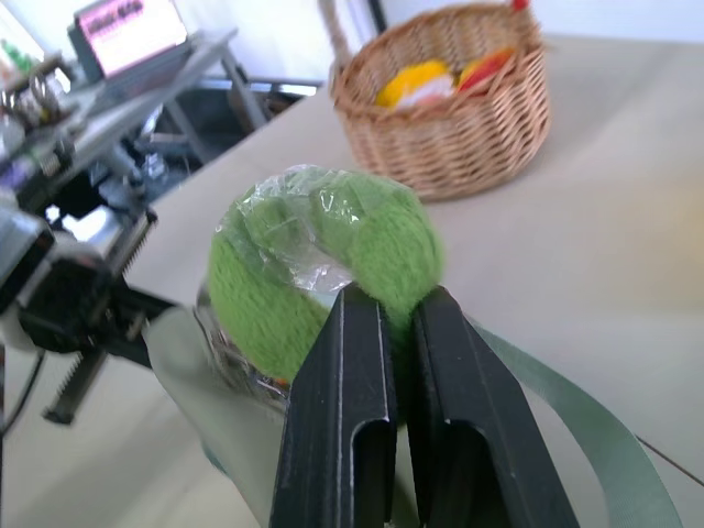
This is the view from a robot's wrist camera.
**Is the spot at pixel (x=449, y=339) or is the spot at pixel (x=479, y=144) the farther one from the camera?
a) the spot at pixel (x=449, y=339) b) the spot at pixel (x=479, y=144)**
b) the spot at pixel (x=479, y=144)

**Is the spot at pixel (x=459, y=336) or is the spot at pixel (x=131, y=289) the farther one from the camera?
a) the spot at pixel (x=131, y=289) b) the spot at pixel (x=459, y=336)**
a) the spot at pixel (x=131, y=289)

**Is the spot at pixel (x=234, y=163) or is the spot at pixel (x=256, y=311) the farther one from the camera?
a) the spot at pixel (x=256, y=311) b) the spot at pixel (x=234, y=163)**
b) the spot at pixel (x=234, y=163)

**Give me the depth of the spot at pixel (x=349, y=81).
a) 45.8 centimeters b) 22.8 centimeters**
a) 45.8 centimeters

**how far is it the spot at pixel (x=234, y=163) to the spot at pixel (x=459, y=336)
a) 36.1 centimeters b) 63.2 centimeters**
b) 63.2 centimeters

